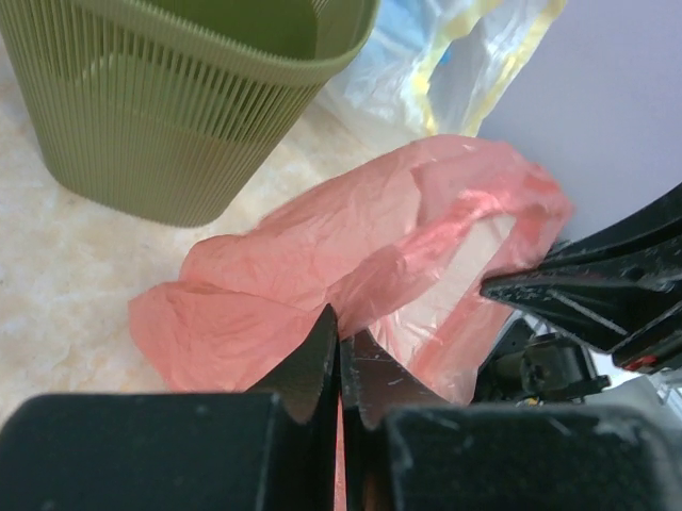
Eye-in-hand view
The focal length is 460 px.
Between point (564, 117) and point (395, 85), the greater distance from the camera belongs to point (564, 117).
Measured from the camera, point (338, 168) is 64.2 cm away.
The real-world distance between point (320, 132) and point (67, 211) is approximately 33.5 cm.
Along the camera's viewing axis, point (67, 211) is 46.4 cm out.
